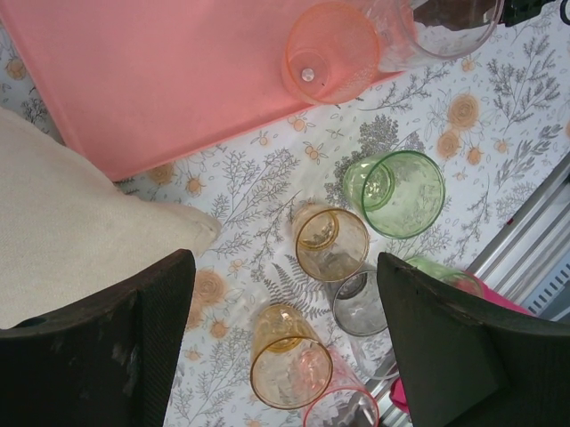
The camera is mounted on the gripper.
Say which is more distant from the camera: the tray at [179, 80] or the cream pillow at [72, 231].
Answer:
I'd go with the tray.
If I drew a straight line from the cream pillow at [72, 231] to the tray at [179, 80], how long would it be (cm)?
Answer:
Roughly 18.6 cm.
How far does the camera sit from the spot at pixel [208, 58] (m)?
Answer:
It's about 0.352 m away.
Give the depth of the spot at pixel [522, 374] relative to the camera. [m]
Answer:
Roughly 0.058 m.
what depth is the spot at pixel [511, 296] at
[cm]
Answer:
Close to 47.4 cm.
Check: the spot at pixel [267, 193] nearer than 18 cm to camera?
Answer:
No
